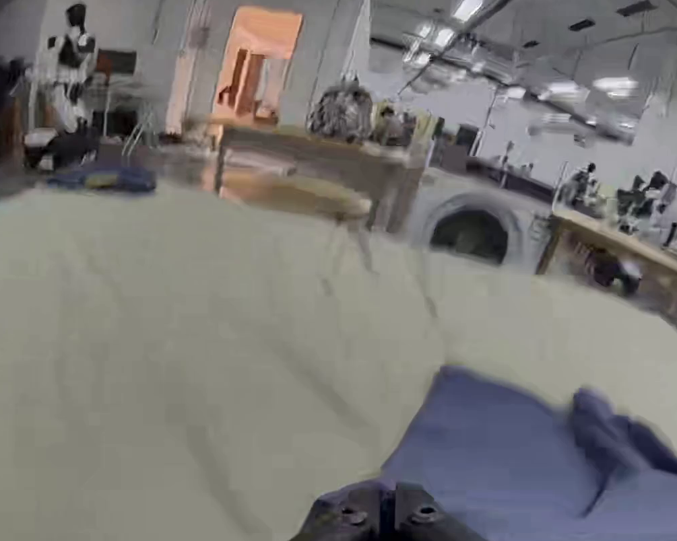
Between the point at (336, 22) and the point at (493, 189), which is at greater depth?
I'd go with the point at (336, 22).
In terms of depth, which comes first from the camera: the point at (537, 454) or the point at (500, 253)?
That would be the point at (537, 454).
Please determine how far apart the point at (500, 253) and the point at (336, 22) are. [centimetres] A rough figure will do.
It's about 558 centimeters.
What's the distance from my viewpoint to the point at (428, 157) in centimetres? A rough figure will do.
Estimated at 146 centimeters.
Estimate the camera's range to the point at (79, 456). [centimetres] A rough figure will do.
Close to 24 centimeters.
